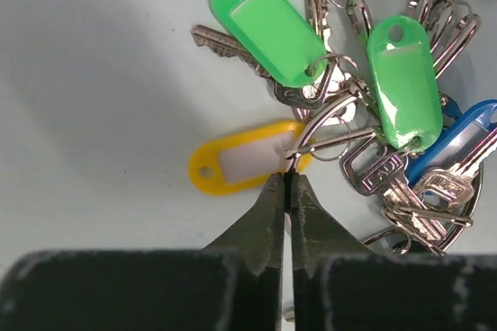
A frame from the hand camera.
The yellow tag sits 14.6 centimeters from the camera.
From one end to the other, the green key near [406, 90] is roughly 4.8 centimeters.
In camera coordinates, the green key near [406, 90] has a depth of 13.4 centimeters.
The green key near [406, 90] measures 2.1 centimeters across.
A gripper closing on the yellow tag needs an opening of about 2.1 centimeters.
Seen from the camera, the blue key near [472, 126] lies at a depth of 14.8 centimeters.
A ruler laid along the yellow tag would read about 3.8 centimeters.
